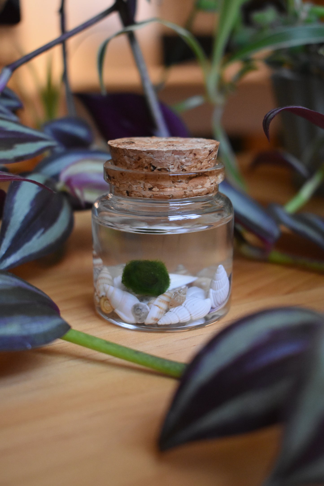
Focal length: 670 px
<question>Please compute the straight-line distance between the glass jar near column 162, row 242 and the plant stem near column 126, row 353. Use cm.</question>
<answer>approx. 4.7 cm</answer>
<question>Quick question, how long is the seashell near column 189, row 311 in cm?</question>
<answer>approx. 1.9 cm</answer>
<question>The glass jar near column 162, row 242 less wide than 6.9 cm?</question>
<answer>yes</answer>
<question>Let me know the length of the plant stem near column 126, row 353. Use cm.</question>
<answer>approx. 3.5 cm</answer>
